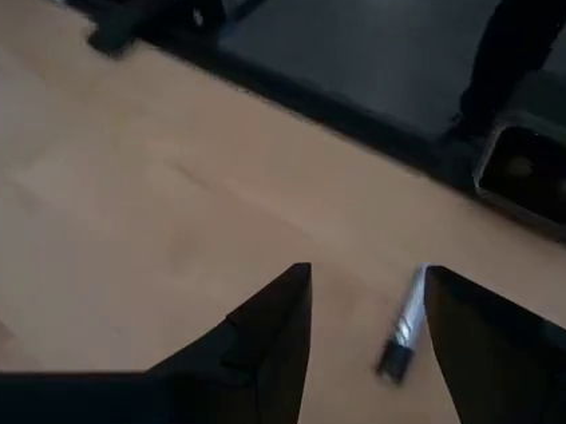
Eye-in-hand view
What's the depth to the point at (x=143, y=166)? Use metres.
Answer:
~0.220 metres.
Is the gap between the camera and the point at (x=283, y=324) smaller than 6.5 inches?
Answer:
Yes.
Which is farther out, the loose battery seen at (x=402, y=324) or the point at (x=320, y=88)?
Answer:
The point at (x=320, y=88).
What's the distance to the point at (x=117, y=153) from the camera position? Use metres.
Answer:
~0.228 metres.
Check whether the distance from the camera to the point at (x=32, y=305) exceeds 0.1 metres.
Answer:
Yes.
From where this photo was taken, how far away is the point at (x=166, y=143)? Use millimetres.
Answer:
~226 millimetres.
